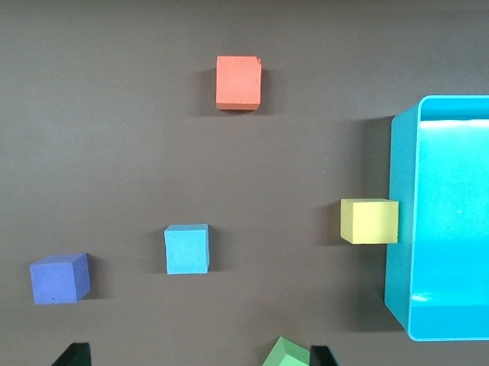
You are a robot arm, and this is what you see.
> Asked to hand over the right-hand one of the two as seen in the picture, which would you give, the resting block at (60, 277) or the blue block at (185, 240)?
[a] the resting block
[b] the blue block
b
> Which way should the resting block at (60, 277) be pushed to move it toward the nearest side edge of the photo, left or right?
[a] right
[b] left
b
